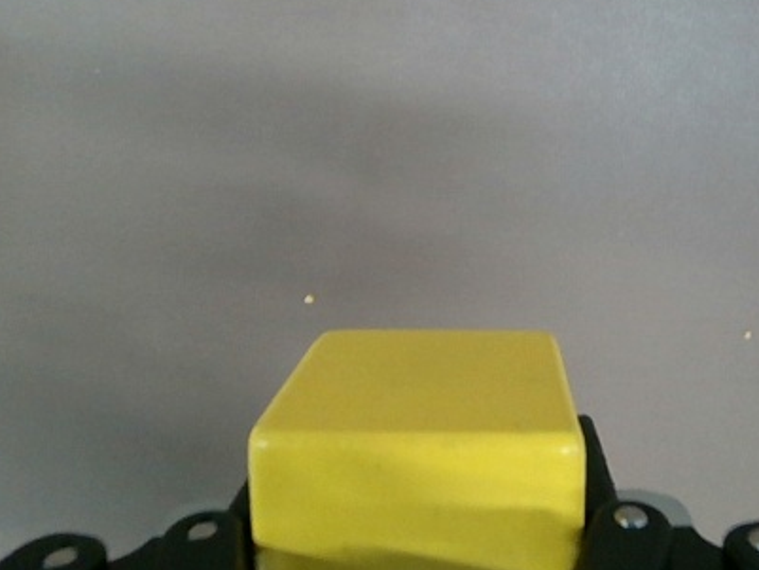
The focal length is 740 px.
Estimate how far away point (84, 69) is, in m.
0.398
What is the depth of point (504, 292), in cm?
40.3
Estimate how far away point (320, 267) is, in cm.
40.7
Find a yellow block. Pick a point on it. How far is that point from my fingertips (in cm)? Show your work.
Where the fingertips would meet: pixel (435, 453), depth ≈ 16.4 cm
Yellow block: pixel (417, 457), depth ≈ 10.5 cm
Ahead = object depth - fingertip depth = 10.5 - 16.4 = -5.9 cm
Right of the fingertips ≈ 0.1 cm
Down from the fingertips ≈ -2.1 cm
Total distance = √(ahead² + right² + down²) = √((-5.9)² + 0.1² + (-2.1)²) = 6.3 cm
